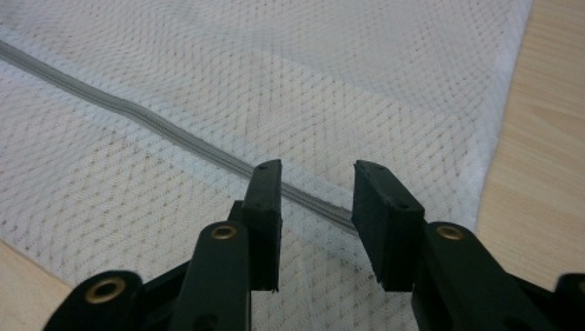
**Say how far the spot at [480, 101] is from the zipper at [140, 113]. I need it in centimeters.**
20.4cm.

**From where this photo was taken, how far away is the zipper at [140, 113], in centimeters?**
17.2cm.

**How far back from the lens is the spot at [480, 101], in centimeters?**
18.3cm.

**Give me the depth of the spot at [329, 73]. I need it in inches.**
7.5in.

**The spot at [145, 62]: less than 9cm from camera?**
Nope.

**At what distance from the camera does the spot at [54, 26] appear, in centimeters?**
20.7cm.

